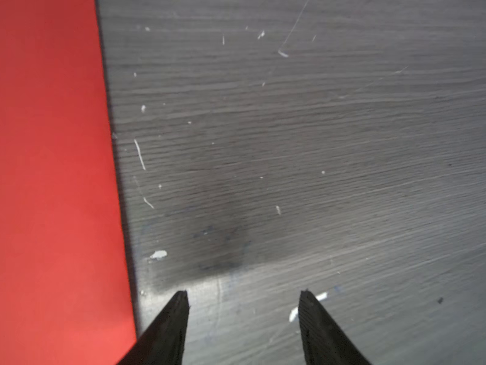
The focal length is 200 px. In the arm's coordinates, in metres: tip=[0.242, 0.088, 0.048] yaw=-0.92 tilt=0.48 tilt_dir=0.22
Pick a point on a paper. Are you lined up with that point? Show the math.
Paper: pixel (39, 174)
Spot straight below the gripper: (236, 265)
Gap right in the image ≈ -0.104 m
Gap up in the image ≈ 0.055 m
Image right, in the arm's axes = (cos(yaw), sin(yaw)) = (cos(-0.92), sin(-0.92)) = (0.606, -0.796)
Image up, in the arm's axes = (-sin(yaw), cos(yaw)) = (0.796, 0.606)
Move = gap right * image right + gap up * image up = -0.104 * (0.606, -0.796) + 0.055 * (0.796, 0.606) = (-0.019, 0.116) m
New position = tip + move = (0.242, 0.088) + (-0.019, 0.116) = (0.223, 0.204) m
Length of the move = sqrt((-0.019)^2 + 0.116^2) = 0.118 m
Lined up (within 0.02 m)? 0.118 >= 0.02, so no
